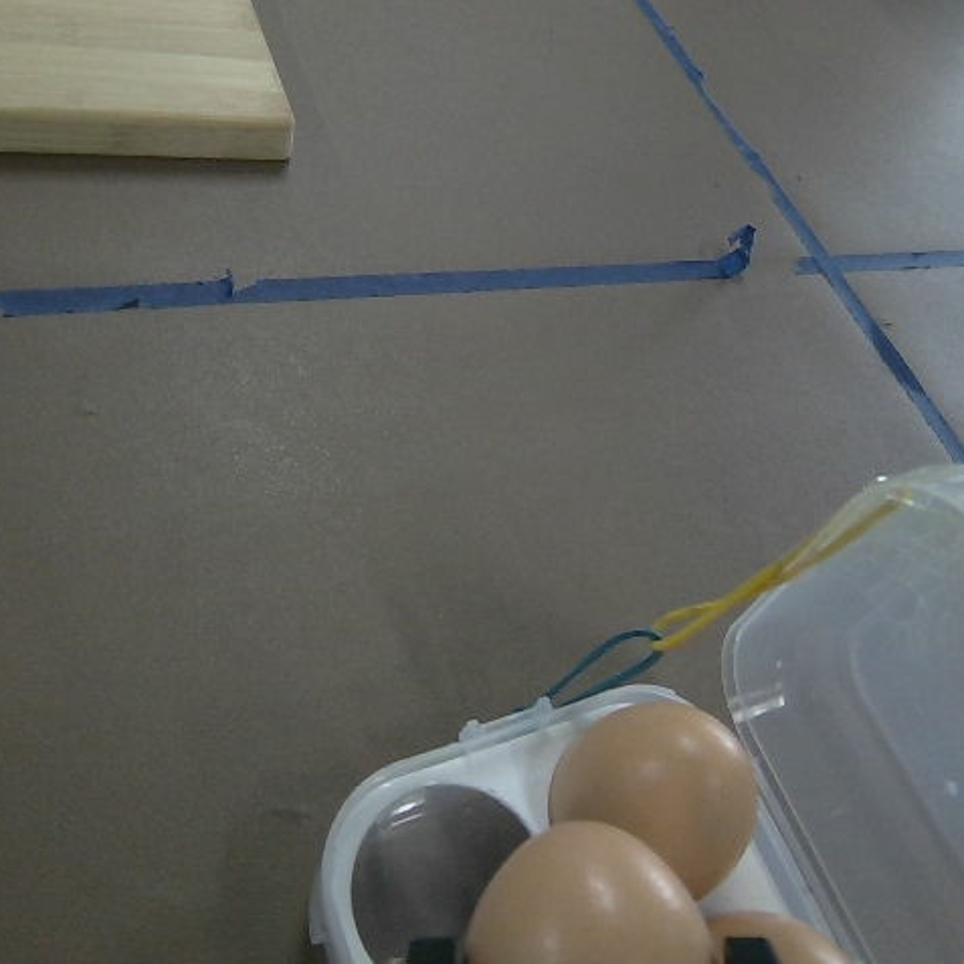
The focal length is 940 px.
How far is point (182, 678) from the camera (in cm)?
23.1
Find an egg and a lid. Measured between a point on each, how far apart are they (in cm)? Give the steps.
Egg: at (659, 773), depth ≈ 19.8 cm
Lid: at (948, 696), depth ≈ 19.7 cm
Offset in the image plane ≈ 6.3 cm
Depth offset = 19.8 − 19.7 = 0.1 cm
Distance = √(offset in the image plane² + depth offset²) = √(6.3² + 0.1²) = 6.3 cm
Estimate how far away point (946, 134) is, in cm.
55.4
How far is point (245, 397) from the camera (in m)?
0.284
